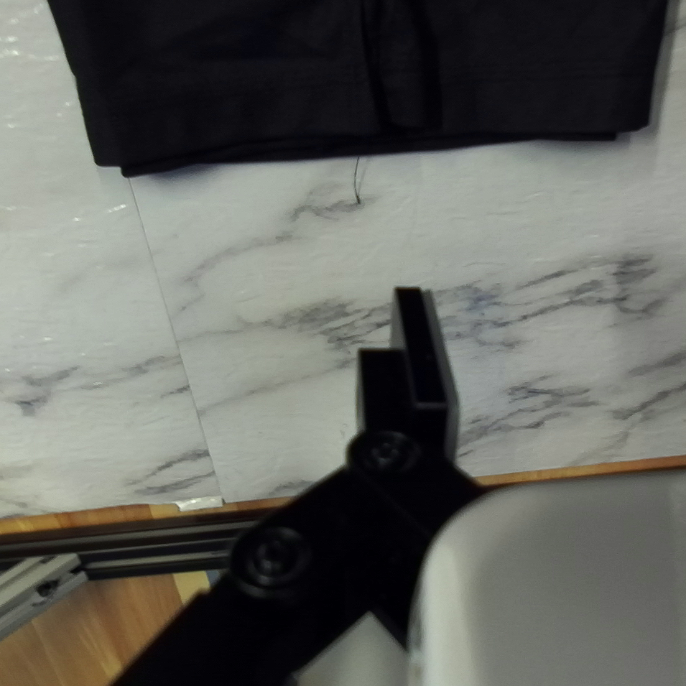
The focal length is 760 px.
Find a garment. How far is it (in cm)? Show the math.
Pixel: (282, 32)
Opposite edges: (63, 43), (659, 43)
Size in the image = 659 - 63 = 596 px
Actual size ≈ 20.5 cm
Depth = focal length × actual size / size in the image = 760 × 20.5 / 596 = 26.1 cm
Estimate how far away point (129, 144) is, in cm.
27.8
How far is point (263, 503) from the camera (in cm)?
37.9
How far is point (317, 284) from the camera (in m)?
0.322
